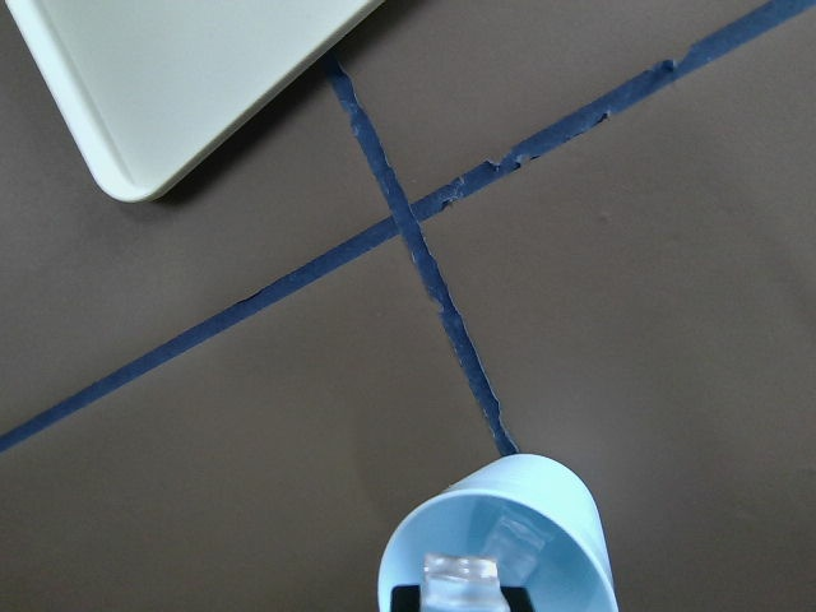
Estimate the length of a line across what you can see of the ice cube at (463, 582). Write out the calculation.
Actual span ≈ 1.8 cm
Edge pixels: (422, 582), (499, 582)
Span in pixels = 499 - 422 = 77 px
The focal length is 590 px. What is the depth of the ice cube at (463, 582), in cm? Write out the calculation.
Distance = focal length · actual span / span in pixels = 590 · 1.8 / 77 = 13.8 cm
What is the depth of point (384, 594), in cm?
19.9
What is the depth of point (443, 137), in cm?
27.2
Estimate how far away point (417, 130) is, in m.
0.277
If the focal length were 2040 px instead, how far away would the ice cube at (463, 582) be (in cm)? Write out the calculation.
Distance = focal length · actual span / span in pixels = 2040 · 1.8 / 77 = 47.7 cm
